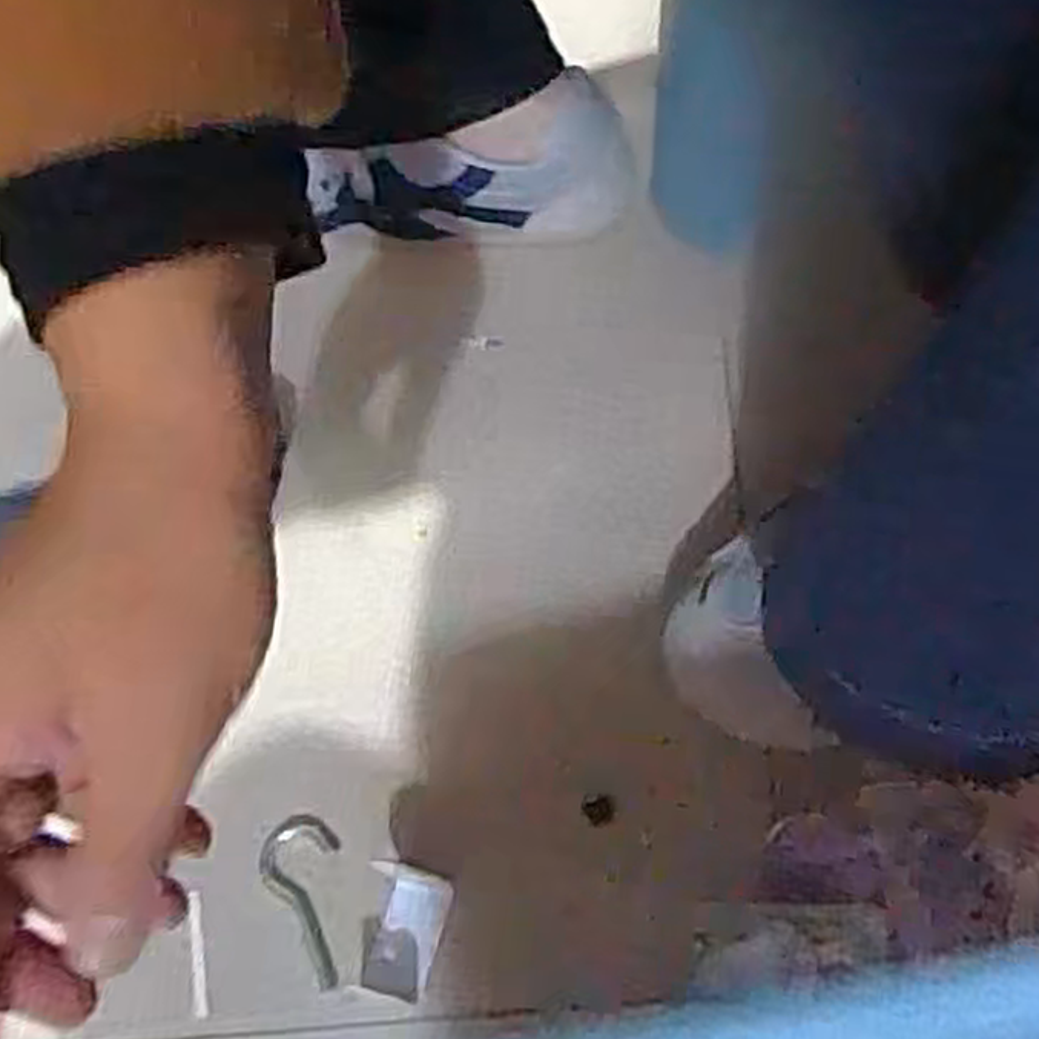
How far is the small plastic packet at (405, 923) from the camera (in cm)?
45.8
